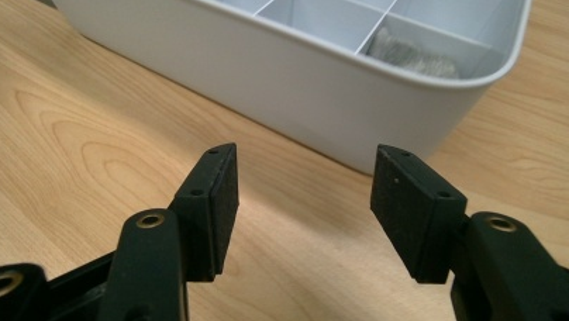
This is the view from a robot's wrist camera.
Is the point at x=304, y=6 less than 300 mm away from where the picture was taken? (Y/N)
Y
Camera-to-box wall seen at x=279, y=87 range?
approximately 157 mm
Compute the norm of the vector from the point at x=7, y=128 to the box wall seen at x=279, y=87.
approximately 177 mm
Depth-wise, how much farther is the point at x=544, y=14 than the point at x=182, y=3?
approximately 142 mm
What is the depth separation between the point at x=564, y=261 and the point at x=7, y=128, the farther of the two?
approximately 33 mm
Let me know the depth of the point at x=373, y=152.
approximately 158 mm
